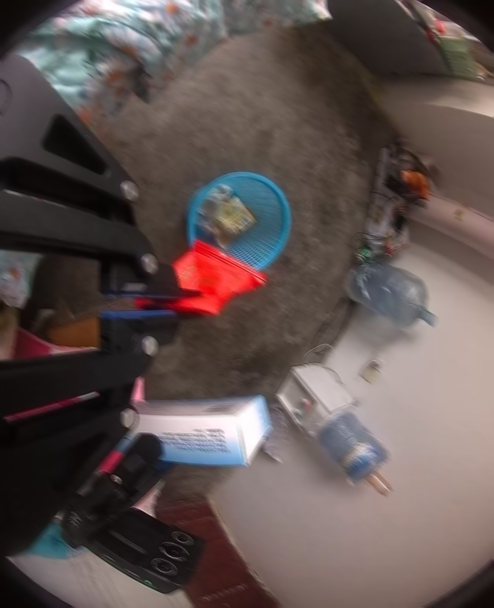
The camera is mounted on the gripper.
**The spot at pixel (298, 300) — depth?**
1047 millimeters

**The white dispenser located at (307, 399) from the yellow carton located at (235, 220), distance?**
1018 millimeters

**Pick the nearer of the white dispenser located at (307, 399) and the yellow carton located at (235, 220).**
the yellow carton

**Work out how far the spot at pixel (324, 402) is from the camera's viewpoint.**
1115 millimeters

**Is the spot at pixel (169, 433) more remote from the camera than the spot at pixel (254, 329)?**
no

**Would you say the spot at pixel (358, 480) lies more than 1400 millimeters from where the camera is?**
no

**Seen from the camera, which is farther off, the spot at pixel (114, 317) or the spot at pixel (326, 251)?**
the spot at pixel (326, 251)

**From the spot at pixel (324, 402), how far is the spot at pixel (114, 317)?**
1239 millimeters

